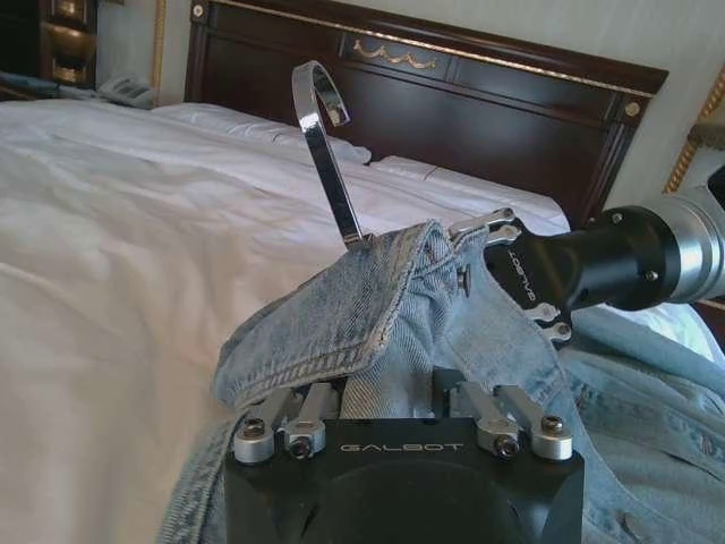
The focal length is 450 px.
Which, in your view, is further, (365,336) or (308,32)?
(308,32)

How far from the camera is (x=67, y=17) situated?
1.984 meters

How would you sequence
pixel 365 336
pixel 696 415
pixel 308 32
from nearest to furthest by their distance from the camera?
pixel 365 336 → pixel 696 415 → pixel 308 32

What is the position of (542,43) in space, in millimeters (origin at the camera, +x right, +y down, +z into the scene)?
(667, -874, 1662)

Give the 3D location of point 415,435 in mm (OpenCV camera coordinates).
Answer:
(15, 47, 132)

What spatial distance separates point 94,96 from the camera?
1937 millimetres

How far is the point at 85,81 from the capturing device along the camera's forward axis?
83.44 inches

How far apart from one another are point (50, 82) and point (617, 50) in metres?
2.361

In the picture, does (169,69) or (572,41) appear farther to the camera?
(169,69)

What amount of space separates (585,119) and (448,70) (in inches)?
21.79

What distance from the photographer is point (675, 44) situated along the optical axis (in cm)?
153.4

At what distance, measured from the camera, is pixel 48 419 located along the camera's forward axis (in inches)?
10.74

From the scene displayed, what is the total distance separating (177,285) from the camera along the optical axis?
48.3 cm

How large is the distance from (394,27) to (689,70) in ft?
3.511

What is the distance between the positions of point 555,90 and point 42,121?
165.7 centimetres

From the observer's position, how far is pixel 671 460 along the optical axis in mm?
391

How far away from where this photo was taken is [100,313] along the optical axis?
399mm

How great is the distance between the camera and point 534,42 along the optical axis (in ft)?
5.422

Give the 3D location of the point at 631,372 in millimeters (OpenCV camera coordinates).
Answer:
(293, 105, 486)

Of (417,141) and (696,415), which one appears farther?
(417,141)

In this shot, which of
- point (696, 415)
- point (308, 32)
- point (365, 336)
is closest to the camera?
point (365, 336)

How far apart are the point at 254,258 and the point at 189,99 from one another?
5.979ft

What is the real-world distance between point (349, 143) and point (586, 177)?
0.956 m
